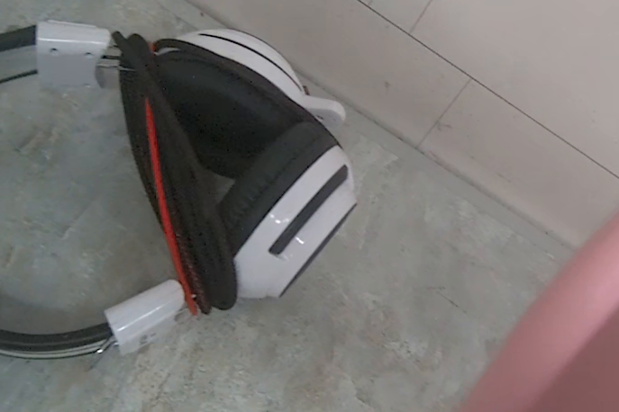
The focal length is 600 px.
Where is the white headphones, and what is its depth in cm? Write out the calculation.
Location: (225, 114)
Edges: (99, 28), (123, 350)
Size in the image = √((123 − 99)² + (350 − 28)²) = 323 px
Physical size ≈ 15.8 cm
Depth = focal length × physical size ÷ size in the image = 600 × 15.8 ÷ 323 = 29.3 cm
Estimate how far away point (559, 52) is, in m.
0.456
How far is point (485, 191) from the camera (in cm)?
55.6
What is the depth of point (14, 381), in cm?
28.8
